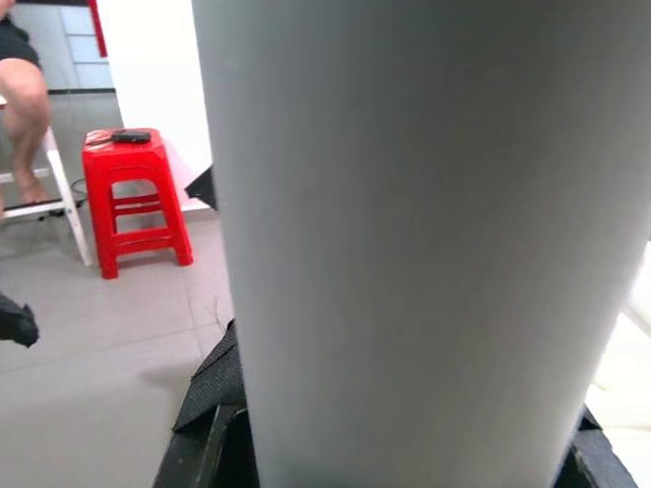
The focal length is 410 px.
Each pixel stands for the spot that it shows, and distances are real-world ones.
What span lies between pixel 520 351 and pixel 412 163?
0.089 feet

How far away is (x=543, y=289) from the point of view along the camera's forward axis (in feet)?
0.151

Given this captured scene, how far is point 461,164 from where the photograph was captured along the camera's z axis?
4.0cm

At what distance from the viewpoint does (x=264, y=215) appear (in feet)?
0.156

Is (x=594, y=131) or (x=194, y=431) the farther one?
(x=194, y=431)

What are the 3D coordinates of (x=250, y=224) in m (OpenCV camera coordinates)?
(-0.009, -0.002, 0.050)

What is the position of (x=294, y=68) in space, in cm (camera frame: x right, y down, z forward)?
(-0.3, -1.7, 3.9)

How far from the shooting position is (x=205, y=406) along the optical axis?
0.216ft

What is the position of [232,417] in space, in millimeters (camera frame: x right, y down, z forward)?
(-15, 27, 63)

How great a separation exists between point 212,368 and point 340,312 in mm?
38

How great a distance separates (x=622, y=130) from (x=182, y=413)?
0.070 m

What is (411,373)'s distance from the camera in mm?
51

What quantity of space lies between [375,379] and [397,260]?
0.017 metres

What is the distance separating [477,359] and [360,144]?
0.096ft

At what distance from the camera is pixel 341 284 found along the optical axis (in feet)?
0.155

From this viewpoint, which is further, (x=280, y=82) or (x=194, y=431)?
(x=194, y=431)

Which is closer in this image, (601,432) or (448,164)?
(448,164)

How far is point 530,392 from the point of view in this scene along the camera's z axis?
0.053 meters

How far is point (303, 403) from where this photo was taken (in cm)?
5.6

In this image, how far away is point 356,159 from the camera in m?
0.041
